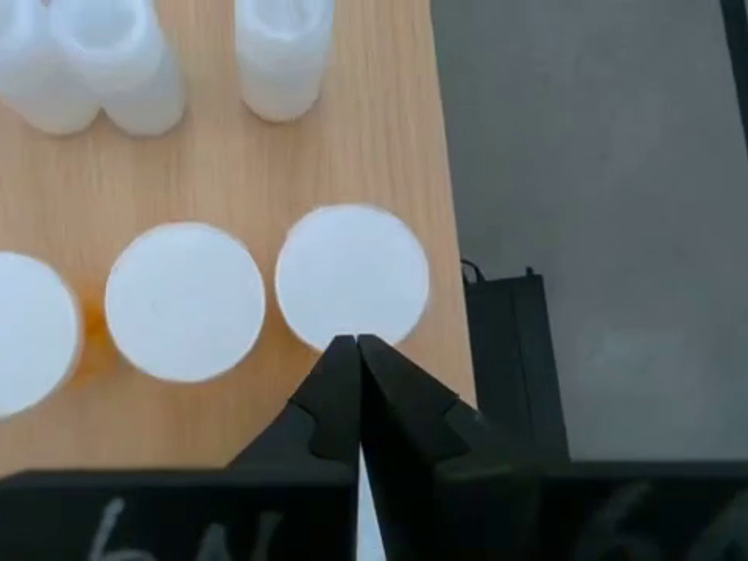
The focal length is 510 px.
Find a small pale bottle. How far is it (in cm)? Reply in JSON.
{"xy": [108, 30], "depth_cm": 15.3}
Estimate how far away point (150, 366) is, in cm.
13.8
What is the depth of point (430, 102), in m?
0.220
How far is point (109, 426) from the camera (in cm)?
20.0
